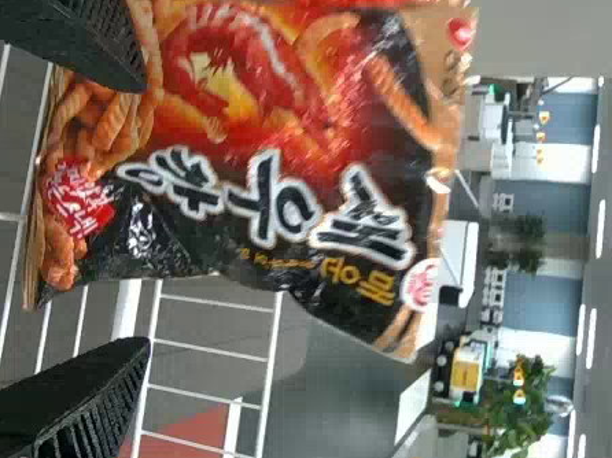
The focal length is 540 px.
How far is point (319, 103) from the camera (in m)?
0.239
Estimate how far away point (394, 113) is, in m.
0.242
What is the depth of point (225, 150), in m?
0.243
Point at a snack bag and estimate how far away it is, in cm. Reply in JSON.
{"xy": [281, 159], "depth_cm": 24.2}
